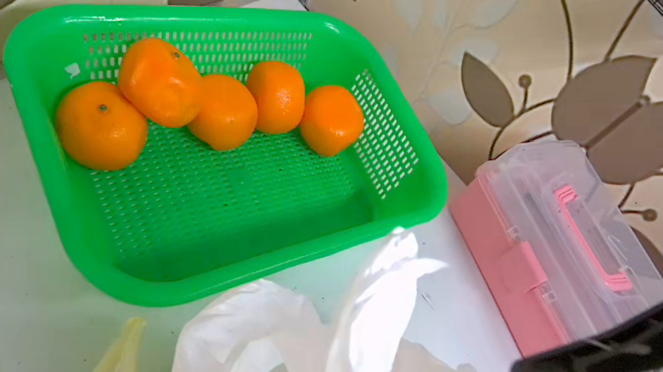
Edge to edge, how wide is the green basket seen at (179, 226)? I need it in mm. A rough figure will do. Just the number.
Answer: 261
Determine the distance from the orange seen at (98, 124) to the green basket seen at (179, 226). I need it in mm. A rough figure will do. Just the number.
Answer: 109
